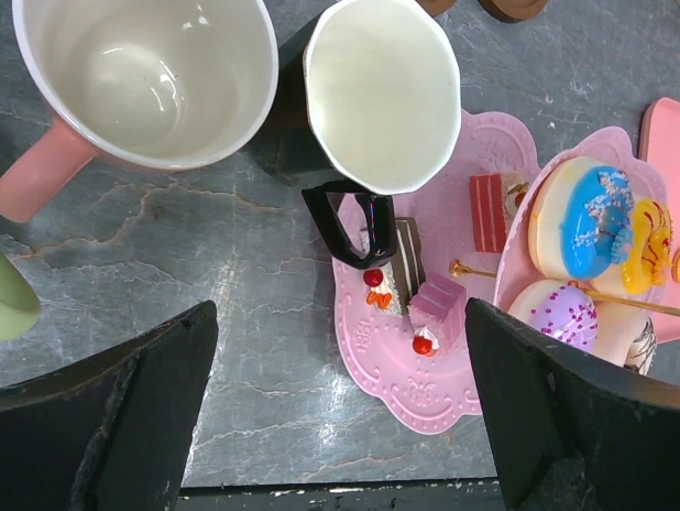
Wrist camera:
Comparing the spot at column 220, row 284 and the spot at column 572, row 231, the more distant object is the spot at column 220, row 284.
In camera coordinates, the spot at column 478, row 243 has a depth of 36.4 cm.
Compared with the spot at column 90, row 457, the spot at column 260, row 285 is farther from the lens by 20.2 cm.
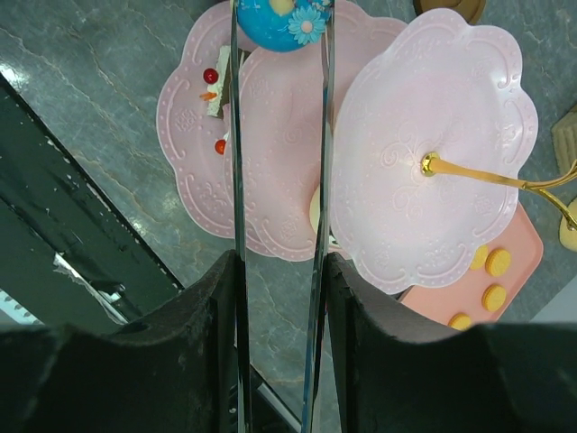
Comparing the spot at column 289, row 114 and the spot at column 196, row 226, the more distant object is the spot at column 196, row 226.
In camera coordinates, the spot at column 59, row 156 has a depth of 30.5 cm.
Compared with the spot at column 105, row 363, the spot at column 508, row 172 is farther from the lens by 18.6 cm.
